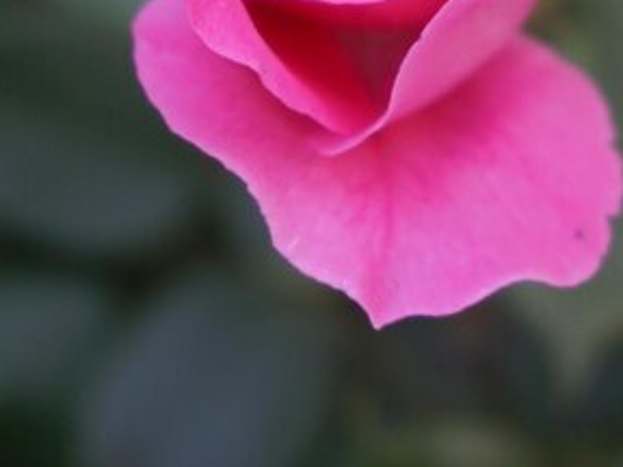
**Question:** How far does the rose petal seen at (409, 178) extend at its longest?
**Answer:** 4.3 centimeters

